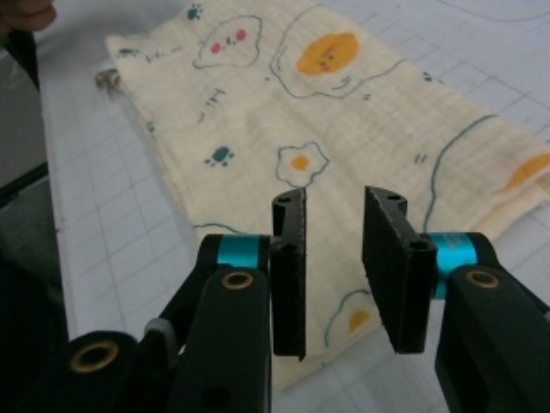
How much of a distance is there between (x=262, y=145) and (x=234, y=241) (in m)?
0.12

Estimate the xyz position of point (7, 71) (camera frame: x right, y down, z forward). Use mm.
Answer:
(-1446, -733, 2101)

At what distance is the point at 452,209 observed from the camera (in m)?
0.14

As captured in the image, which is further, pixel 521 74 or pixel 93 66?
pixel 93 66

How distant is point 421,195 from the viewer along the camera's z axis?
5.80 inches

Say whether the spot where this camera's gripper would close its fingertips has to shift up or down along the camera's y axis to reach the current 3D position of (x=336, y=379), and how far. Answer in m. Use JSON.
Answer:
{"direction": "down", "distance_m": 0.054}

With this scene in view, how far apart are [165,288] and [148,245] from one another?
0.096 ft

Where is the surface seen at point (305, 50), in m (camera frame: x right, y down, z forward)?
(0.018, -0.094, 0.224)

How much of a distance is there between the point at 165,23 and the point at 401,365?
1.025ft

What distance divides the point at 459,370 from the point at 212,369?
4.1cm

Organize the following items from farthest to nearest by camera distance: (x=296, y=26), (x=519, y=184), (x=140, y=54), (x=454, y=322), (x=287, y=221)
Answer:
(x=140, y=54) > (x=296, y=26) > (x=519, y=184) > (x=287, y=221) > (x=454, y=322)

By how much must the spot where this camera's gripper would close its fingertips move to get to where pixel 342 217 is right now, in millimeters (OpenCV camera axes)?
(14, -2, 49)

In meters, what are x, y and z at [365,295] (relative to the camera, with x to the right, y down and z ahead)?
(0.034, 0.033, 0.139)

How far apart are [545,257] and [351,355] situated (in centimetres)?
7.7

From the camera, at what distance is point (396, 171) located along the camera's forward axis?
0.526ft

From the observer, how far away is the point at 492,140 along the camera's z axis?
0.14 metres

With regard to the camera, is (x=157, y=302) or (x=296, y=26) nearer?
(x=157, y=302)

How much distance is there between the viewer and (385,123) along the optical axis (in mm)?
176

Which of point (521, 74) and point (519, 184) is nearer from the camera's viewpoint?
point (519, 184)

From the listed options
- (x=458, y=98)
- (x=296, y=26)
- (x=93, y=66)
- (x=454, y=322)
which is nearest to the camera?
(x=454, y=322)

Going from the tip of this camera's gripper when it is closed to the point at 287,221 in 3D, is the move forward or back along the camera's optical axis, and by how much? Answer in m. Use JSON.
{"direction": "back", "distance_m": 0.026}

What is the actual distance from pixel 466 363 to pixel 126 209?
194 millimetres

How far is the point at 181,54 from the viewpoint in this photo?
281 millimetres

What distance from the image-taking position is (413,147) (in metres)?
0.16

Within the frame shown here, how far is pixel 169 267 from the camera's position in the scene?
180mm

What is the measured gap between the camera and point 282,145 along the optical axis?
197mm

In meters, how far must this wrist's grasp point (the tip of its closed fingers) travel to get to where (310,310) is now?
0.05
